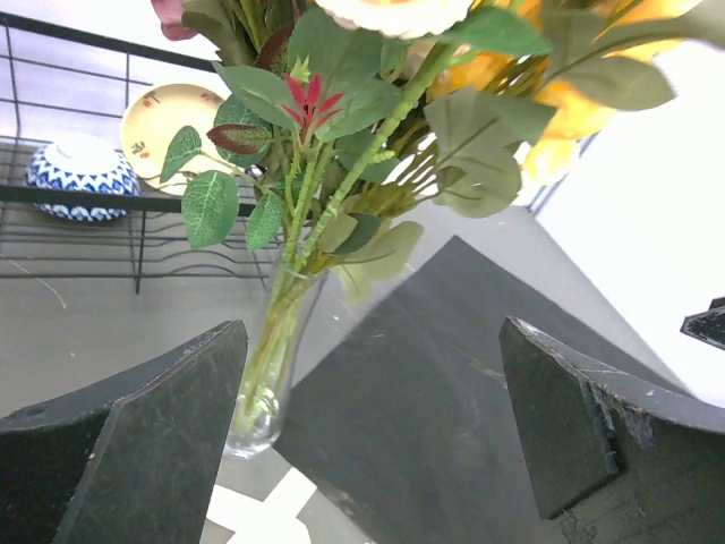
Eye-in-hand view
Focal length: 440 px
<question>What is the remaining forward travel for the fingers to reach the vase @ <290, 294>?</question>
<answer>about 3.5 inches</answer>
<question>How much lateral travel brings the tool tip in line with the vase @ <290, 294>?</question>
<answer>left by 2.0 inches</answer>
